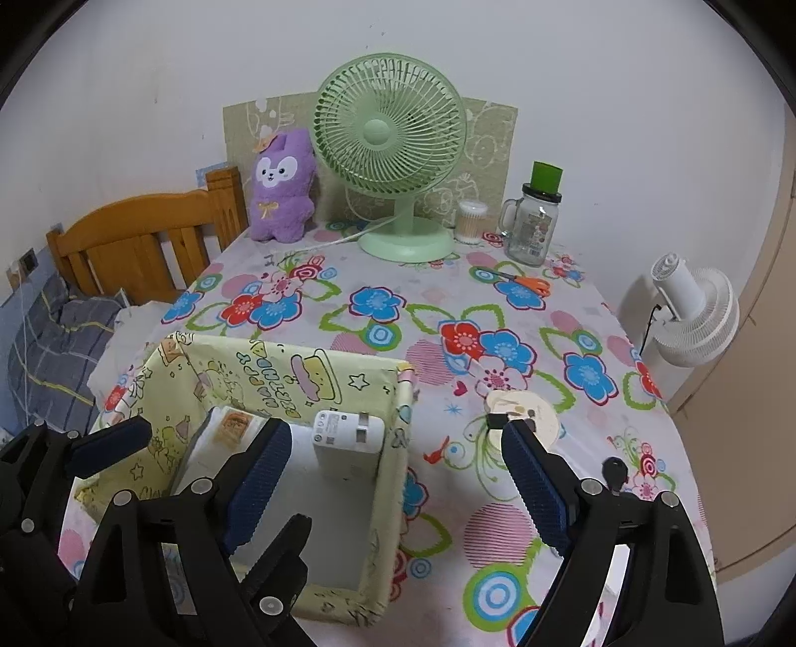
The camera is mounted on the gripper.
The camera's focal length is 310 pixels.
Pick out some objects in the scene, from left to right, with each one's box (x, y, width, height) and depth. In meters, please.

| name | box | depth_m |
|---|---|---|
| purple plush toy | [249, 128, 67, 115] | 0.461 |
| green desk fan | [310, 53, 156, 210] | 0.303 |
| white power adapter | [312, 410, 73, 70] | 0.182 |
| cotton swab container | [454, 200, 35, 44] | 0.520 |
| orange scissors | [480, 267, 71, 31] | 0.448 |
| glass mason jar mug | [498, 183, 63, 84] | 0.458 |
| black round object | [602, 457, 27, 35] | 0.217 |

